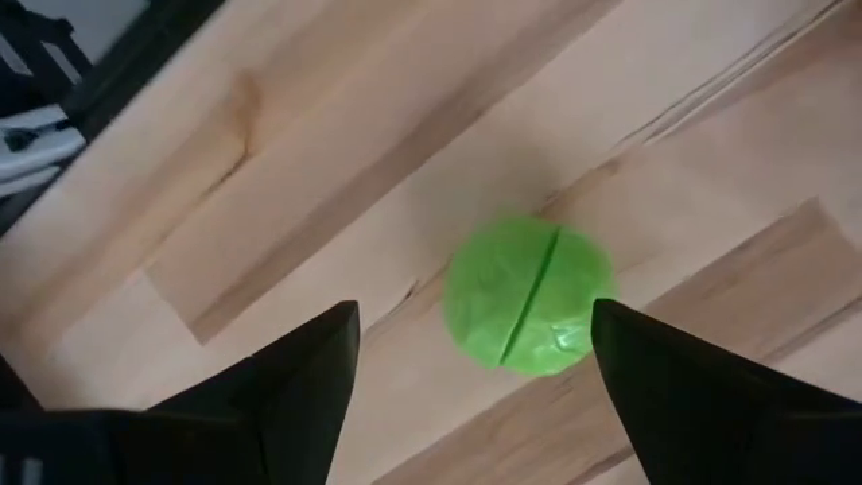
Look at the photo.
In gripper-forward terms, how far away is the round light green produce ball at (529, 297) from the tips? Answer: 0.4 in.
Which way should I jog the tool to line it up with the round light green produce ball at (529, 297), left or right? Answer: Right.
